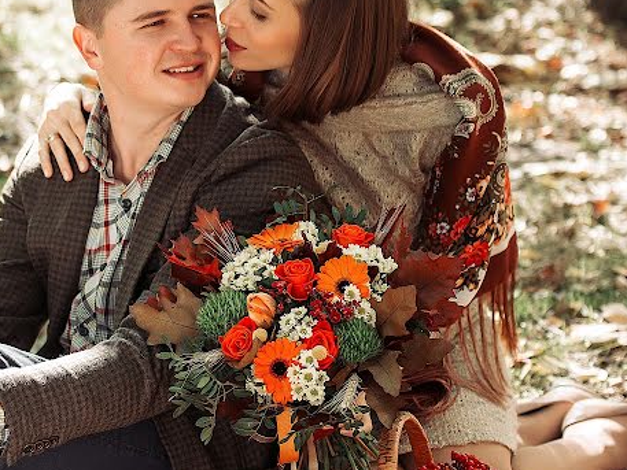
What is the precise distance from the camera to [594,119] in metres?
5.95

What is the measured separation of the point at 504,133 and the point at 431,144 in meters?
0.18

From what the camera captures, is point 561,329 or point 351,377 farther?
point 561,329

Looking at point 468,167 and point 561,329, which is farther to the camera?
point 561,329

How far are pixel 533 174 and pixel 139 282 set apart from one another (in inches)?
106

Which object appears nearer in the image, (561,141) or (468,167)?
(468,167)

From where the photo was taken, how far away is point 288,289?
2593 mm

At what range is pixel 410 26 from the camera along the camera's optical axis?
326 centimetres

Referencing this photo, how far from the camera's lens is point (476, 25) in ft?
22.0

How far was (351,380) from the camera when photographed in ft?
8.39

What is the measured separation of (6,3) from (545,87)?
113 inches

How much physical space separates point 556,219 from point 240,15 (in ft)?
7.42

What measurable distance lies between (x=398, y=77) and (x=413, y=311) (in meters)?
0.81

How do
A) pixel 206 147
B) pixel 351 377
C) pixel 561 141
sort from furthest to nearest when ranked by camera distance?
1. pixel 561 141
2. pixel 206 147
3. pixel 351 377

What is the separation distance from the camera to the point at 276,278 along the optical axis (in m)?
2.60

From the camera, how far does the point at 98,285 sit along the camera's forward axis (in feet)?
10.3

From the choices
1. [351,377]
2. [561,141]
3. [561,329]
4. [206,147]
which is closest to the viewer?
[351,377]

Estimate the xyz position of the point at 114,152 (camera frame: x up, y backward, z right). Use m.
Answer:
(0.21, -3.24, -0.51)

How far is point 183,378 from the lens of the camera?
260cm

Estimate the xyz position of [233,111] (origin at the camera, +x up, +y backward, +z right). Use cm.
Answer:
(31, -316, -20)

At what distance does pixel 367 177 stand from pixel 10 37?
3.69 m

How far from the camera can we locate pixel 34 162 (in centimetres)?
329

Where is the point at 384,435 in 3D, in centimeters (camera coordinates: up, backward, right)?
(-39, -248, 14)
